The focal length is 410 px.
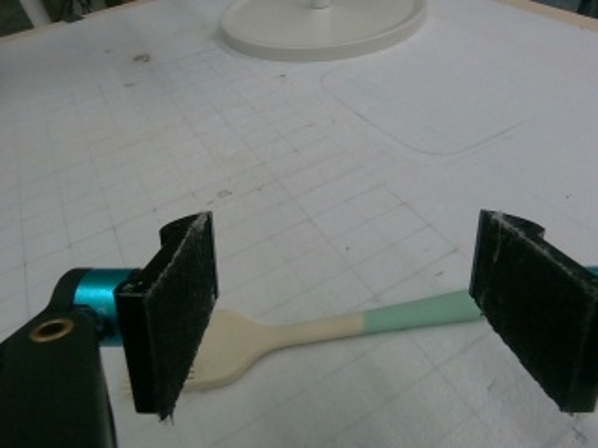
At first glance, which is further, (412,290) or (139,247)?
(139,247)

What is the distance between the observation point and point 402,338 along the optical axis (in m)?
0.164

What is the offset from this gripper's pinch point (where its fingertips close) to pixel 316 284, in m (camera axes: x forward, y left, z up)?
(0.074, 0.002, -0.022)

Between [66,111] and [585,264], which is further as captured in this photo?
[66,111]

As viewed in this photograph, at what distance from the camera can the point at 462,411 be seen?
5.60 inches

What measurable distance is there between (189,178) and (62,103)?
178 mm

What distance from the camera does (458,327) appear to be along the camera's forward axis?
6.48 inches

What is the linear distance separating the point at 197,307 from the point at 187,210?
15.1 cm

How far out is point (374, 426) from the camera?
0.466 feet

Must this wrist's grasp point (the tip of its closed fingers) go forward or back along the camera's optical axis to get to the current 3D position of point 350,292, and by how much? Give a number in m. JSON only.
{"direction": "forward", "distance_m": 0.070}

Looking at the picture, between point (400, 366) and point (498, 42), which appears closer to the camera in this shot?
point (400, 366)

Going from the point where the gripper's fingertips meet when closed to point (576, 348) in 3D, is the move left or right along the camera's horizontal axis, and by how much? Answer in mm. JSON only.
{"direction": "right", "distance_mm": 36}

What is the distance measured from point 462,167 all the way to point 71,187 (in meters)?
0.241

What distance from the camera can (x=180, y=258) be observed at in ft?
0.272

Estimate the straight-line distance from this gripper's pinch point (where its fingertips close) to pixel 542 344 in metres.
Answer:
0.054

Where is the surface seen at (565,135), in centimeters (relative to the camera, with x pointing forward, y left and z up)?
(24.4, -16.2, 5.4)

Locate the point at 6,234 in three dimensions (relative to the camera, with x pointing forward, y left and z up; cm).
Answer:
(23.6, 17.0, -0.6)

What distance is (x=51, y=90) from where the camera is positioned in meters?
0.367

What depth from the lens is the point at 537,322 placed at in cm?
7.7

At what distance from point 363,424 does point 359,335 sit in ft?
0.113

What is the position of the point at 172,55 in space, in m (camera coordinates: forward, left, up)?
(0.391, 0.122, 0.163)

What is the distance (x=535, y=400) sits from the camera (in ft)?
0.466

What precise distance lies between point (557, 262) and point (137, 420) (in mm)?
150

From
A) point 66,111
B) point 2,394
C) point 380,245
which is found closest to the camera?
point 2,394

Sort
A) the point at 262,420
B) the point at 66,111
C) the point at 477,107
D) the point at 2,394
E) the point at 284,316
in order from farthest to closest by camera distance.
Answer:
the point at 66,111, the point at 477,107, the point at 284,316, the point at 262,420, the point at 2,394

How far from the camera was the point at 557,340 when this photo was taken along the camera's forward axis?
0.234 feet
